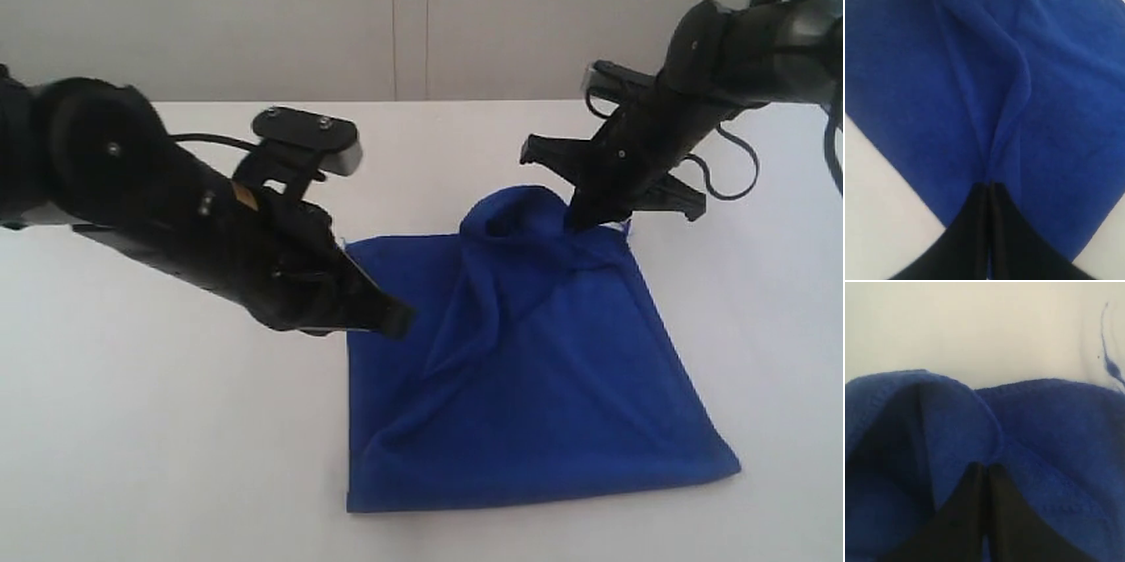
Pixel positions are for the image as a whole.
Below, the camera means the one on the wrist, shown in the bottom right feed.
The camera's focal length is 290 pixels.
The camera sees the surface at (1114, 550) at a depth of 14.5 cm.
The range from the camera to the surface at (1050, 518) is 14.9 cm.
The picture puts the surface at (1099, 422) at a depth of 14.5 cm.
The surface at (1070, 442) is at a depth of 14.9 cm.
In camera coordinates, the surface at (1044, 497) has a depth of 14.9 cm.
The camera is separated from the surface at (937, 414) by 15.6 cm.
In camera coordinates, the surface at (1065, 499) has a depth of 14.7 cm.
